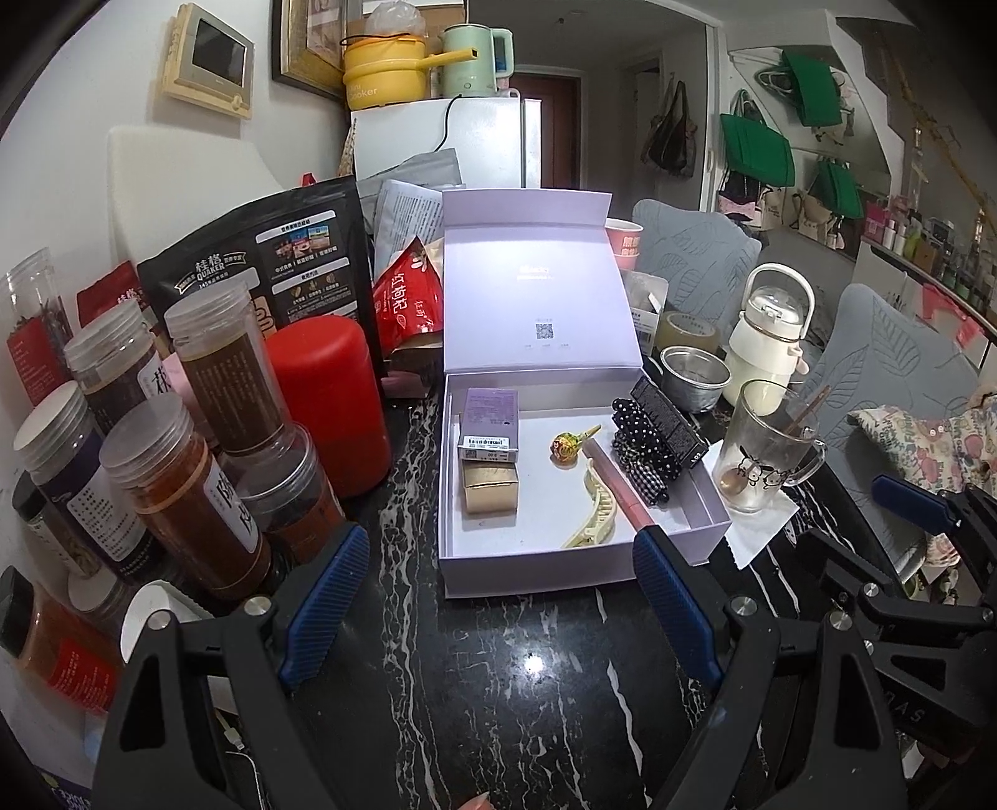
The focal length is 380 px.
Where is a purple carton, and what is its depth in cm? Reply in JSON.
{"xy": [490, 420], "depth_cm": 33.9}
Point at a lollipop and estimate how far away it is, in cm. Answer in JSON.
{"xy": [566, 445], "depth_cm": 36.0}
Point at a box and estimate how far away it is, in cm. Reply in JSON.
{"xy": [552, 336], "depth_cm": 41.3}
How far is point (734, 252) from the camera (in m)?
0.55
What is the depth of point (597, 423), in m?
0.42
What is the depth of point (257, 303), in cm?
29.8
